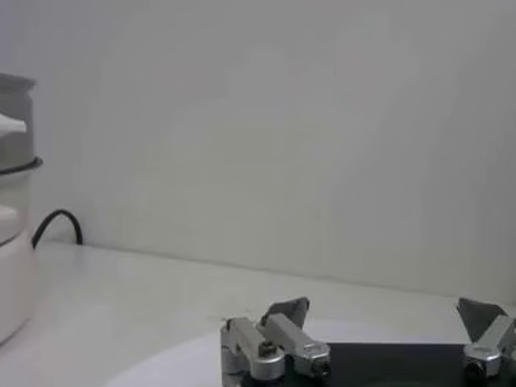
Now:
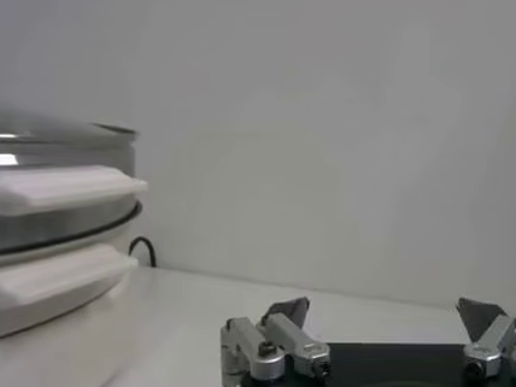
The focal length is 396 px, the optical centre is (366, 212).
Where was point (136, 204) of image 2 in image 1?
[35, 159]
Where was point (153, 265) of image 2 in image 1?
[79, 243]
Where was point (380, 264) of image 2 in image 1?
[321, 241]
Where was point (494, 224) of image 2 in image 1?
[436, 200]
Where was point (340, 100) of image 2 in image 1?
[279, 69]
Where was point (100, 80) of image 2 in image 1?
[17, 40]
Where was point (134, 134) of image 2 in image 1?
[32, 83]
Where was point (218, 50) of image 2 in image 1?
[150, 12]
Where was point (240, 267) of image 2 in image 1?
[175, 244]
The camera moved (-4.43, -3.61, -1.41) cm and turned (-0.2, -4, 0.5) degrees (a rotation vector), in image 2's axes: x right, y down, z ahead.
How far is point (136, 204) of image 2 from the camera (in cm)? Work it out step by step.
In image 1: (35, 159)
Lens distortion: small
Corrected for the turn = (35, 159) rotated by (0.2, 4, -0.5) degrees = (79, 163)
Disparity in x = 79 - 136 = -57 px
Pixels from centre = 79 - 366 = -287 px
Depth = (focal length · move right - pixels from centre · move ahead) / disparity = (396 · (-4.43) - (-287) · (-1.41)) / (-57) = (-1754.28 - 404.67) / (-57) = -2158.95 / (-57) = 37.9 cm
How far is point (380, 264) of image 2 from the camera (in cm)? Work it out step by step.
In image 1: (321, 241)
Lens distortion: small
Corrected for the turn = (321, 241) rotated by (0.2, 4, -0.5) degrees = (349, 240)
Disparity in x = 349 - 380 = -31 px
Pixels from centre = 349 - 366 = -17 px
Depth = (focal length · move right - pixels from centre · move ahead) / disparity = (396 · (-4.43) - (-17) · (-1.41)) / (-31) = (-1754.28 - 23.97) / (-31) = -1778.25 / (-31) = 57.4 cm
